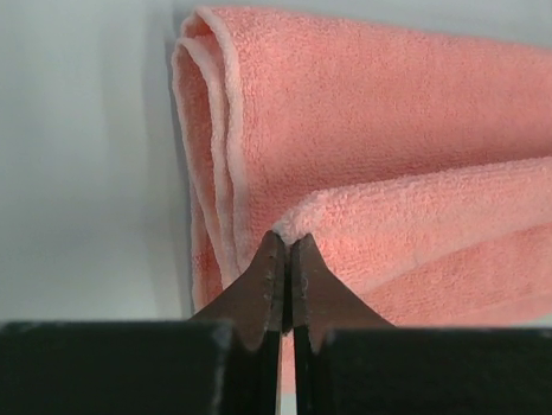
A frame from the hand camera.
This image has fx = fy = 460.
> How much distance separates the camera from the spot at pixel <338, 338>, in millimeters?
35 mm.
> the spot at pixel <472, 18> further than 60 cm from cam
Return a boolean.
False
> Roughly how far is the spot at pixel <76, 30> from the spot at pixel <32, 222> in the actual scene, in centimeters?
7.7 cm.
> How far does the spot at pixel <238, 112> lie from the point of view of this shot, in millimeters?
184 mm.
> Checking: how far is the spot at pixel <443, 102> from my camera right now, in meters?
0.253 m.
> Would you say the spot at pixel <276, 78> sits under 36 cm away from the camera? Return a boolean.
True
